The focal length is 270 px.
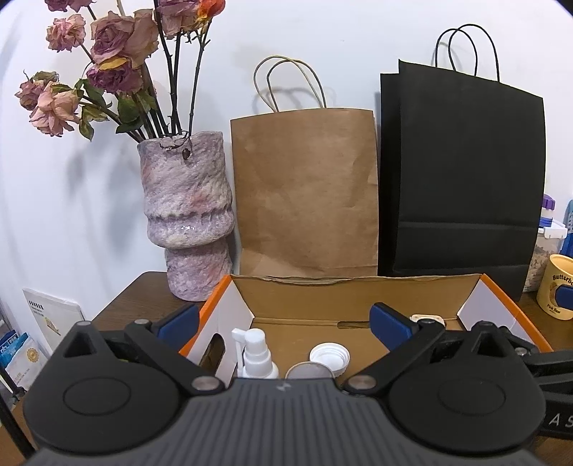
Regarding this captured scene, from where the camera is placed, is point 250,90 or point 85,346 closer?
point 85,346

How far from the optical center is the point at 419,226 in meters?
0.304

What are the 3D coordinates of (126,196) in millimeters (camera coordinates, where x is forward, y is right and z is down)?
(466, -318, -86)

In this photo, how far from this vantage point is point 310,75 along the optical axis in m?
0.355

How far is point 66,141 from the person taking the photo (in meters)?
0.438

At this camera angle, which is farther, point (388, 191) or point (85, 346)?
point (388, 191)

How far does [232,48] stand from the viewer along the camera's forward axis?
1.143ft

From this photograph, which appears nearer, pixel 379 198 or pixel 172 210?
pixel 172 210

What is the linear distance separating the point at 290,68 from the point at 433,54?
9.57 inches

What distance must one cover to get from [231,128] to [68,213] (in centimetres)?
48.9

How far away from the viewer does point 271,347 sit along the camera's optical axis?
11.52 inches

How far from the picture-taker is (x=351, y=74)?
347mm

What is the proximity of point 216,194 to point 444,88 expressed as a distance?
0.329 metres

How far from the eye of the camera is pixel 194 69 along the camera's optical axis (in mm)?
367

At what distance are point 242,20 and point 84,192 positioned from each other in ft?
1.598

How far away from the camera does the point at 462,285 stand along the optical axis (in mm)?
285

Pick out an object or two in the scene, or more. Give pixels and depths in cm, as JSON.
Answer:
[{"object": "cardboard box", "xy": [358, 298], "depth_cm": 31.0}]

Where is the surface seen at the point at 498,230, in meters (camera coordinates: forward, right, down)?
(0.288, 0.300, -0.013)
